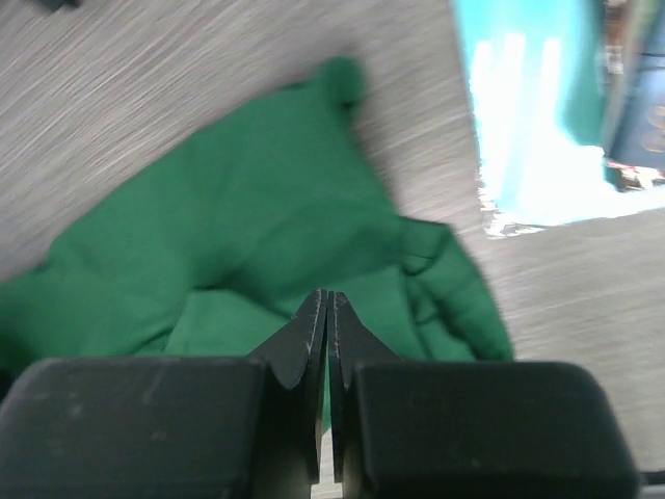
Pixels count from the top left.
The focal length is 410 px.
Input: Distance of the dark green t-shirt located at [261, 208] from the lens?
(a) 36.6 centimeters
(b) 25.8 centimeters
(c) 52.0 centimeters
Output: b
Input: Of the two, the point at [77, 160] and the point at [549, 280], which is closest to the camera?
(a) the point at [549, 280]
(b) the point at [77, 160]
Output: a
Input: I'd like the distance from the camera to the point at [500, 208].
(a) 15.4 centimeters
(b) 23.7 centimeters
(c) 10.0 centimeters
Output: b
Input: Now find how far the point at [500, 208] is from the dark green t-shirt located at [261, 208].
(a) 14.5 centimeters
(b) 7.5 centimeters
(c) 3.9 centimeters
Output: a
Input: How far back from the lens is the point at [149, 52]?
(a) 13.4 centimeters
(b) 25.0 centimeters
(c) 7.2 centimeters
Output: b
Input: Distance of the point at [456, 320] from the lens?
(a) 26.4 centimeters
(b) 15.6 centimeters
(c) 9.2 centimeters
(d) 5.4 centimeters
Output: a
Input: what is distance of the point at [245, 258] to the camera
(a) 50.1 centimeters
(b) 166.0 centimeters
(c) 27.5 centimeters
(d) 91.2 centimeters
Output: c
Input: What is the depth value of the point at [236, 308]?
(a) 27.9 centimeters
(b) 14.5 centimeters
Output: a
